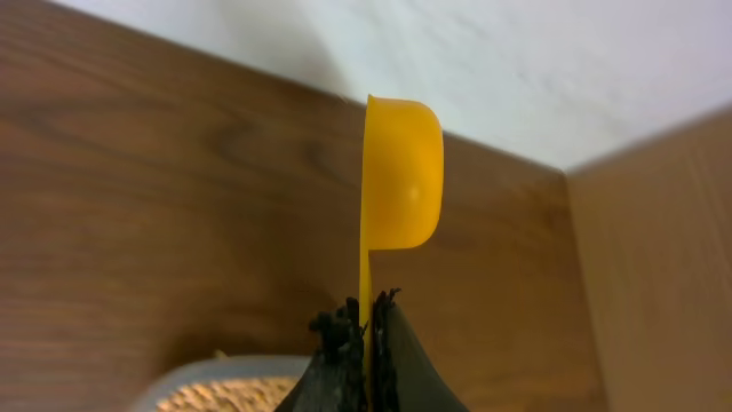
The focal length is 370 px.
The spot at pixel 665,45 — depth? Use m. 0.385
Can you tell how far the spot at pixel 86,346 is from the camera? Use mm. 254
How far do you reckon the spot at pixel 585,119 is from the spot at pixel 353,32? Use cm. 36.0
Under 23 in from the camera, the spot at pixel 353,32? yes
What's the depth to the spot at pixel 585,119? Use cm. 51.1
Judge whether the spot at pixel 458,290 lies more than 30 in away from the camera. no
